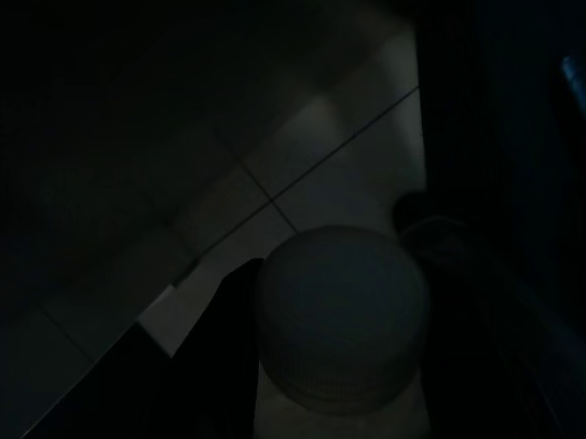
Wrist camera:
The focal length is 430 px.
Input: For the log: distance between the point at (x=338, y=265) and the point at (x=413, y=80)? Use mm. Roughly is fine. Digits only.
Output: 569
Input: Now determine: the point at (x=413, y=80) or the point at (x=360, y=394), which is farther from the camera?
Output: point at (x=413, y=80)
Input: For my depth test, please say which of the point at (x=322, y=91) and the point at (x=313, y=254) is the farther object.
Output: point at (x=322, y=91)
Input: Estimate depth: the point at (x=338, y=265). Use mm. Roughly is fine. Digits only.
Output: 81
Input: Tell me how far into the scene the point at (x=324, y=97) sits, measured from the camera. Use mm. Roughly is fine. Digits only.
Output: 612
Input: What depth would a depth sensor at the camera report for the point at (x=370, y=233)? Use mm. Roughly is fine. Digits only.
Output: 89
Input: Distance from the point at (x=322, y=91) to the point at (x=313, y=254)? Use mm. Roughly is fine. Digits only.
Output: 556
